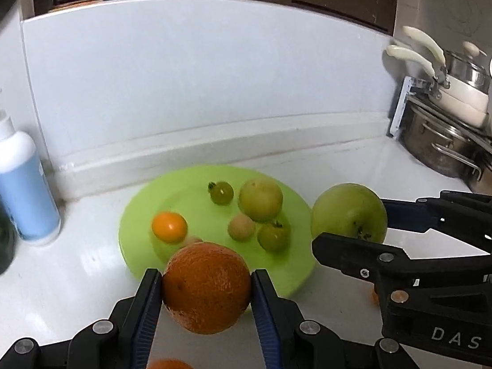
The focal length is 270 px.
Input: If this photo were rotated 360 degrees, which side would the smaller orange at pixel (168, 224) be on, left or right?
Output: left
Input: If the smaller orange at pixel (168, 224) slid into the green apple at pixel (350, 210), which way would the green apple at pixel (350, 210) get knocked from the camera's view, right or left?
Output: right
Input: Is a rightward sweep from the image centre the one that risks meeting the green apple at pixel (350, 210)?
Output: yes
